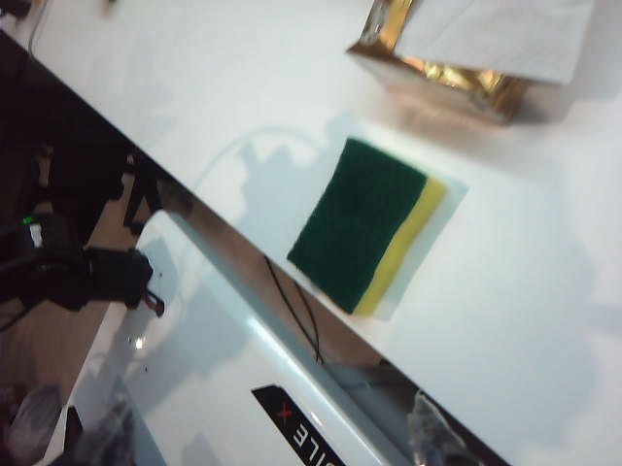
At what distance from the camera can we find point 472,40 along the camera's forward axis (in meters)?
0.221

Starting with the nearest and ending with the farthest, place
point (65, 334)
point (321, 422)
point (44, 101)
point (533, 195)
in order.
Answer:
point (533, 195) → point (321, 422) → point (44, 101) → point (65, 334)

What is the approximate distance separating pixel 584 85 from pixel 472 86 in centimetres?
6.3

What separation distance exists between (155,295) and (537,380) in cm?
39.4

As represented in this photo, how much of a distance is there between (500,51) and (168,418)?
427 millimetres

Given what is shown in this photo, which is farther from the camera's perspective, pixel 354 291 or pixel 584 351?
pixel 354 291

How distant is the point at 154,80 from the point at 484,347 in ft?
1.729

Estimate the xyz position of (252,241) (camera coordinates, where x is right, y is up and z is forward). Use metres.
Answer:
(-0.058, -0.009, 0.401)

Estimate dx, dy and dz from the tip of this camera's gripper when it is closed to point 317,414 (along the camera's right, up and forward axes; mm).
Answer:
(9, -97, 229)

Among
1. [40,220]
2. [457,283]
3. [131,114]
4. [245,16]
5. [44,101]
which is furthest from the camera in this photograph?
[44,101]

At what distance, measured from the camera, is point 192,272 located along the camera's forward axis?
0.459 m

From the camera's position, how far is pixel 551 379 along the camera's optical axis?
224mm

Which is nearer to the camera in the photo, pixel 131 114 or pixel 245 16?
pixel 245 16

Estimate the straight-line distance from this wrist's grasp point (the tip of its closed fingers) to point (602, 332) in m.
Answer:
0.187

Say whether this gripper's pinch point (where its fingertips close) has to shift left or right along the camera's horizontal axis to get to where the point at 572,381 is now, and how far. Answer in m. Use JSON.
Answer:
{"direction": "right", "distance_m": 0.135}

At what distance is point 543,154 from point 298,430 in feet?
0.825

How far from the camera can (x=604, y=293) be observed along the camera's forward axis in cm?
21.4

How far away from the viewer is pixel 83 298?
1.476 feet

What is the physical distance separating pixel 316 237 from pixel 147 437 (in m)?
0.316

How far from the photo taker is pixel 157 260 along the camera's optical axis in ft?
1.658

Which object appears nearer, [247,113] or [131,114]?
[247,113]

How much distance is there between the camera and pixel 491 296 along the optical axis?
250 millimetres

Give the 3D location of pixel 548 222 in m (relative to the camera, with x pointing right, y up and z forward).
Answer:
(0.123, 0.005, 0.236)

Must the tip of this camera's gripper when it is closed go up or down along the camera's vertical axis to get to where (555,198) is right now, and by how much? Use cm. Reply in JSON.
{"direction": "up", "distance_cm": 5.5}

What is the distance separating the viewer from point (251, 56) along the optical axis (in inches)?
17.44

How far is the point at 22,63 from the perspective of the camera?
3.038m

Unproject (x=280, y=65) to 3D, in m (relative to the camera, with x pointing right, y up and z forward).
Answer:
(-0.034, 0.154, 0.411)
